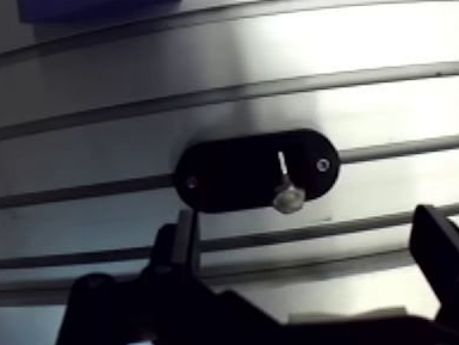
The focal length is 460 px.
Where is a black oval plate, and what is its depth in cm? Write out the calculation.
Location: (231, 173)
Edges: (173, 182), (338, 160)
Span in the image = √((338 - 173)² + (182 - 160)²) = 166 px
Physical span ≈ 10.4 cm
Depth = focal length · physical span / span in the image = 460 · 10.4 / 166 = 28.8 cm
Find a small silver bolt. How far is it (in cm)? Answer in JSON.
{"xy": [285, 183], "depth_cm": 24.9}
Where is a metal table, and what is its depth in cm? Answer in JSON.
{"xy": [382, 96], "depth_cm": 27.7}
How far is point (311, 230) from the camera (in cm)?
31.2
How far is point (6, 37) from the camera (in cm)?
27.1
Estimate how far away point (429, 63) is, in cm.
27.0
